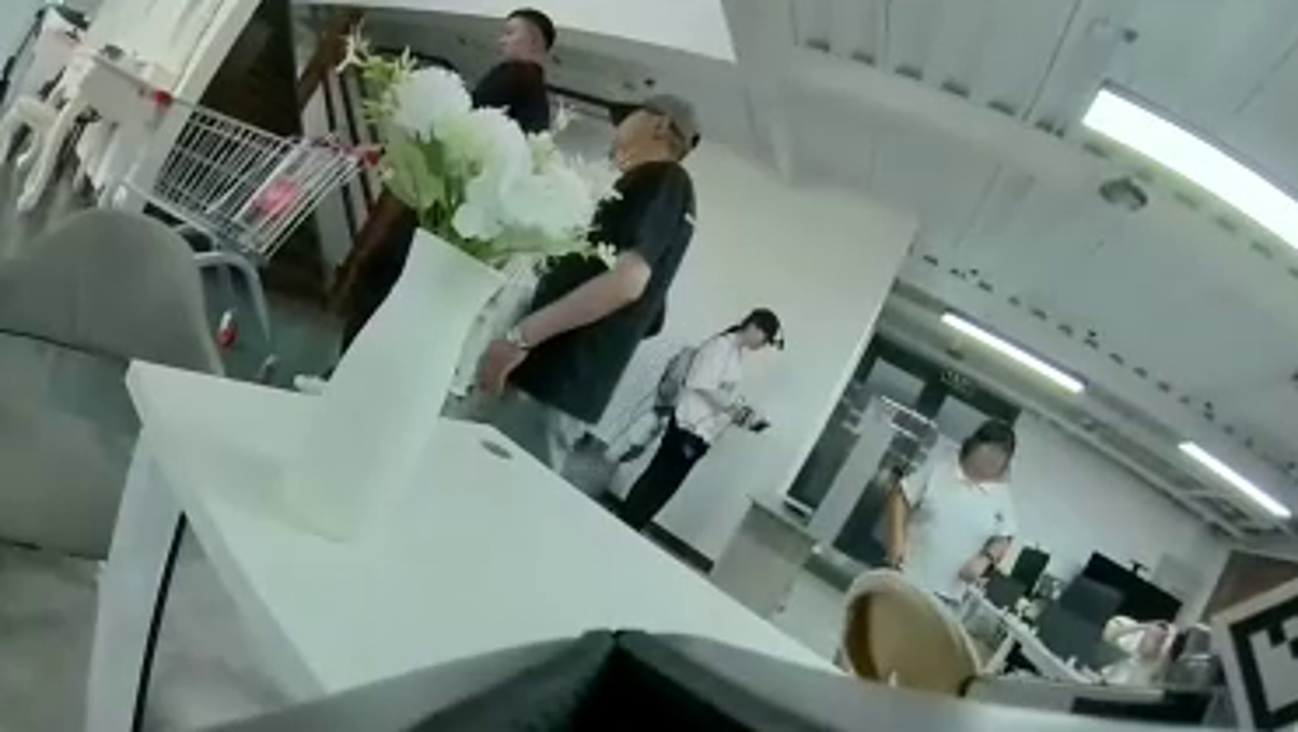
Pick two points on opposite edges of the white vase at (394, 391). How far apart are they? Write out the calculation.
Real size ≈ 8.0 cm
Edge pixels: (339, 367), (437, 411)
Apparent size = √((437 − 339)² + (411 − 367)²) = 107 px
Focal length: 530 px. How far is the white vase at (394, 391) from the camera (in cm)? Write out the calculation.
Distance = focal length × real size / apparent size = 530 × 8.0 / 107 = 39.6 cm
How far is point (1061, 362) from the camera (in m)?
3.284
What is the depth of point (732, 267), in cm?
354.7
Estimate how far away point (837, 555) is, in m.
4.730
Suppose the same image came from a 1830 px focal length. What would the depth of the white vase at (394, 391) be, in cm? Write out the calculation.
Distance = focal length × real size / apparent size = 1830 × 8.0 / 107 = 136.8 cm
